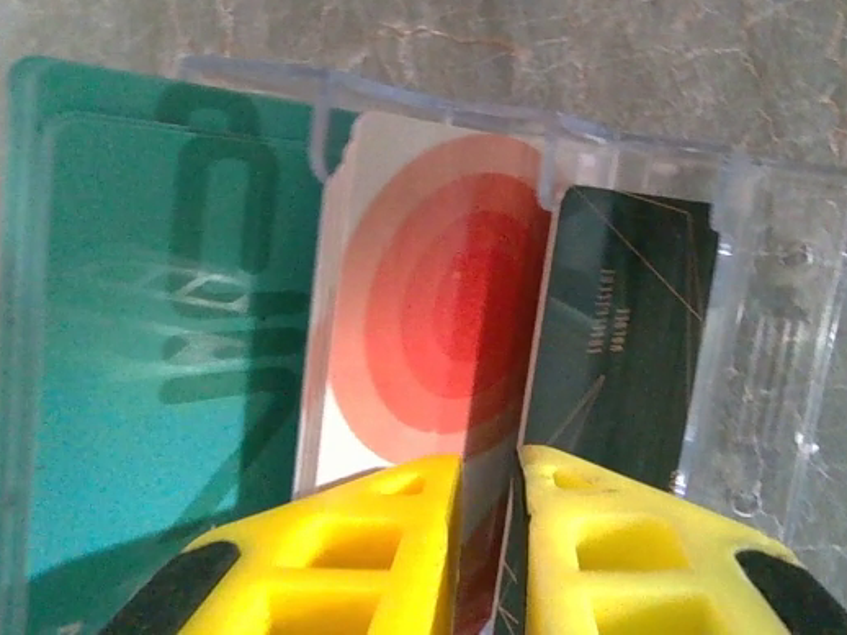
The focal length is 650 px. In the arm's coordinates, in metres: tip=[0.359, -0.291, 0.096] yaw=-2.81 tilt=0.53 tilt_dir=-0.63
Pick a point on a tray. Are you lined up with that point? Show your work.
Tray: at (774, 341)
Going straight down, the gripper lands at: (501, 456)
Offset right in the picture ≈ 0.046 m
Offset up in the picture ≈ 0.008 m
Picture right, in the arm's axes = (cos(yaw), sin(yaw)) = (cos(-2.81), sin(-2.81)) = (-0.946, -0.326)
Picture up, in the arm's axes = (-sin(yaw), cos(yaw)) = (0.326, -0.946)
Move = offset right × picture right + offset up × picture up = 0.046 × (-0.946, -0.326) + 0.008 × (0.326, -0.946) = (-0.041, -0.023) m
Goal = tip + move = (0.359, -0.291) + (-0.041, -0.023) = (0.318, -0.314) m
Length of the move = √((-0.041)² + (-0.023)²) = 0.047 m
Lined up (within 0.02 m)? 0.047 ≥ 0.02, so no
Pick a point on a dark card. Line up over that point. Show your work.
Dark card: at (618, 324)
Going straight down, the gripper lands at: (501, 456)
Offset right in the picture ≈ 0.016 m
Offset up in the picture ≈ 0.020 m
Picture right, in the arm's axes = (cos(yaw), sin(yaw)) = (cos(-2.81), sin(-2.81)) = (-0.946, -0.326)
Picture up, in the arm's axes = (-sin(yaw), cos(yaw)) = (0.326, -0.946)
Move = offset right × picture right + offset up × picture up = 0.016 × (-0.946, -0.326) + 0.020 × (0.326, -0.946) = (-0.009, -0.024) m
Goal = tip + move = (0.359, -0.291) + (-0.009, -0.024) = (0.350, -0.315) m
Length of the move = √((-0.009)² + (-0.024)²) = 0.026 m
Lined up to begin with (within 0.02 m)? 0.026 ≥ 0.02, so no
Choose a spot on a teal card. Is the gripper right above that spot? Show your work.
Teal card: at (136, 341)
Going straight down, the gripper lands at: (501, 456)
Offset right in the picture ≈ -0.036 m
Offset up in the picture ≈ 0.024 m
Picture right, in the arm's axes = (cos(yaw), sin(yaw)) = (cos(-2.81), sin(-2.81)) = (-0.946, -0.326)
Picture up, in the arm's axes = (-sin(yaw), cos(yaw)) = (0.326, -0.946)
Move = offset right × picture right + offset up × picture up = -0.036 × (-0.946, -0.326) + 0.024 × (0.326, -0.946) = (0.042, -0.011) m
Goal = tip + move = (0.359, -0.291) + (0.042, -0.011) = (0.401, -0.302) m
Length of the move = √(0.042² + (-0.011)²) = 0.043 m
Lined up (within 0.02 m)? 0.043 ≥ 0.02, so no
